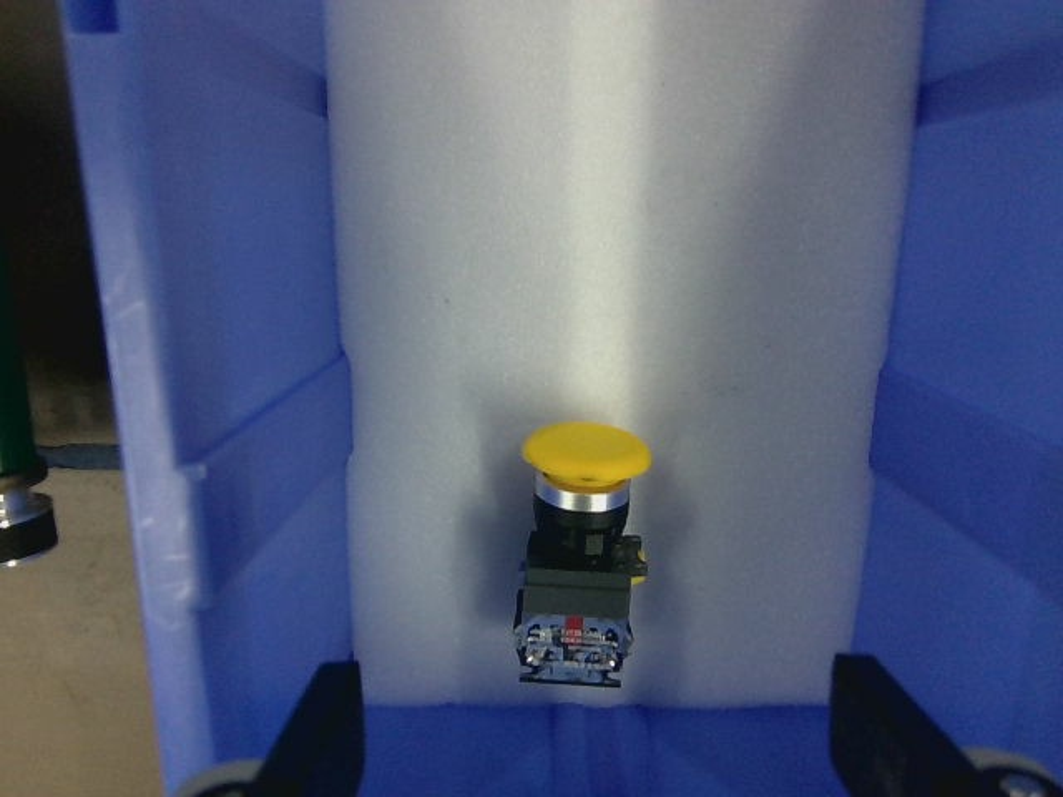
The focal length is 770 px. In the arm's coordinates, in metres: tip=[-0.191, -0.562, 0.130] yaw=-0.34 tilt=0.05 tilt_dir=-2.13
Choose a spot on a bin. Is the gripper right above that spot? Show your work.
Bin: pixel (201, 98)
Where the gripper would land: (577, 552)
Gap right in the image ≈ -0.074 m
Gap up in the image ≈ 0.118 m
Image right, in the arm's axes = (cos(yaw), sin(yaw)) = (cos(-0.34), sin(-0.34)) = (0.943, -0.333)
Image up, in the arm's axes = (-sin(yaw), cos(yaw)) = (0.333, 0.943)
Move = gap right × image right + gap up × image up = -0.074 × (0.943, -0.333) + 0.118 × (0.333, 0.943) = (-0.030, 0.136) m
New position = tip + move = (-0.191, -0.562) + (-0.030, 0.136) = (-0.221, -0.426) m
Length of the move = √((-0.030)² + 0.136²) = 0.139 m
Lined up (within 0.02 m)? 0.139 ≥ 0.02, so no
